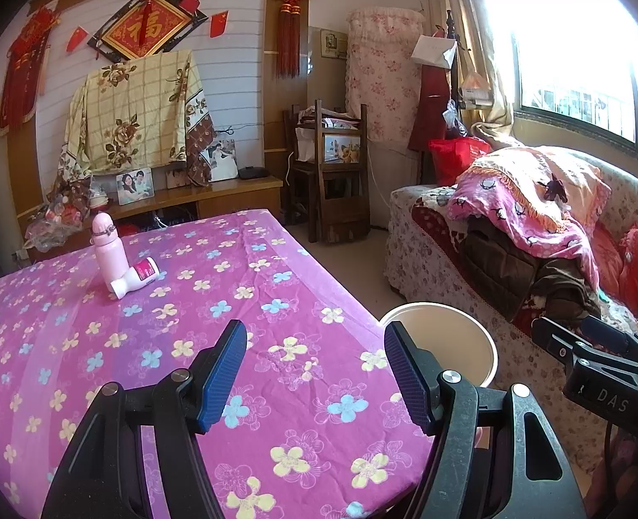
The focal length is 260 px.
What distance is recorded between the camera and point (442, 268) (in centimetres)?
84.9

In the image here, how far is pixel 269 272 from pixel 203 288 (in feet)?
0.45

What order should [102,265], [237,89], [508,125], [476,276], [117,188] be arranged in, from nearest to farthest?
[102,265], [476,276], [508,125], [117,188], [237,89]

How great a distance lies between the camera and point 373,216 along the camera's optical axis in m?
1.83

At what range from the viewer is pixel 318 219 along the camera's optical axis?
63.58 inches

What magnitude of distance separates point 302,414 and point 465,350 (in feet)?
1.49

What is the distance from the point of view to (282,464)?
19.3 cm

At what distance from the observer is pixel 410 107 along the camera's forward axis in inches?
58.32

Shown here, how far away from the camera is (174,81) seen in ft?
3.69

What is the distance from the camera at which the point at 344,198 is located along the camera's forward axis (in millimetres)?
1602

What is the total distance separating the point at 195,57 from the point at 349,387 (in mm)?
1989

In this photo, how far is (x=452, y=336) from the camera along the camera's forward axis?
1.792 ft

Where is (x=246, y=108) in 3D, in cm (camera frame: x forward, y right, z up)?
(155.7, -51.5, 108.0)

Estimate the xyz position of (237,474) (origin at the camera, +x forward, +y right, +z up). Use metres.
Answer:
(0.177, -0.079, -0.210)

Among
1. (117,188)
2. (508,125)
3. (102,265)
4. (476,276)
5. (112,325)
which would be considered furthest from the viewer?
(117,188)

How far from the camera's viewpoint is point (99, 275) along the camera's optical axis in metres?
0.48

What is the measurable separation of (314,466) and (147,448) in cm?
18.6

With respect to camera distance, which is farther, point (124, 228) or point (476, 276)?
point (124, 228)

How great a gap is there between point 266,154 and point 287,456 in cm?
188.6

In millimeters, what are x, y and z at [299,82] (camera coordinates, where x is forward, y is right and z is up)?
(1623, -139, 1349)

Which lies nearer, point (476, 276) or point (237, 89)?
point (476, 276)

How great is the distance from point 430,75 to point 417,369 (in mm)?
1783
